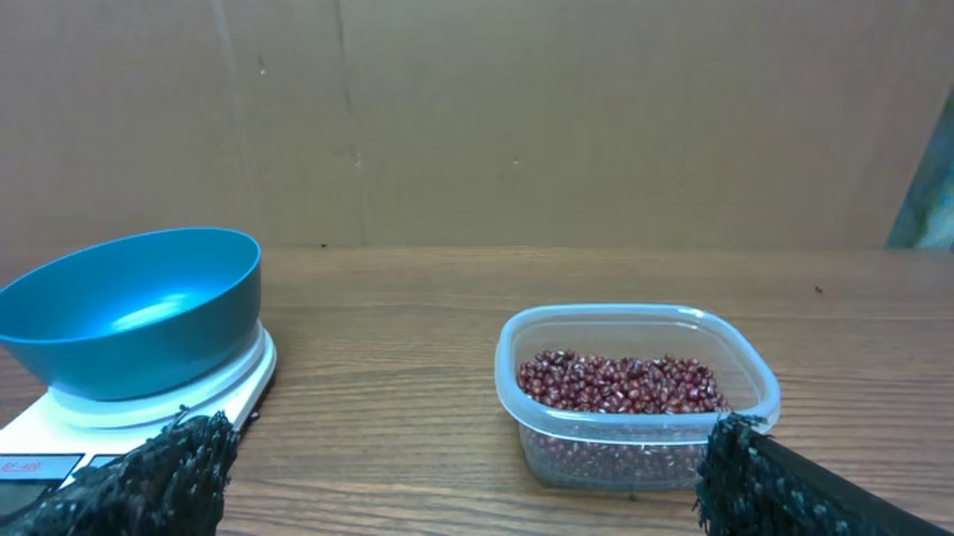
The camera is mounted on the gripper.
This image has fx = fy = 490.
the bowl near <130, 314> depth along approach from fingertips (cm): 27.6
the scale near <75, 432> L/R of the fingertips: left
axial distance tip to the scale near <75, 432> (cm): 16.8
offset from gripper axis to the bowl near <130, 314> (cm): 29.0 left / 13.5 down
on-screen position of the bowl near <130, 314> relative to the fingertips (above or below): above
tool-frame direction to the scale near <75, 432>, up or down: down
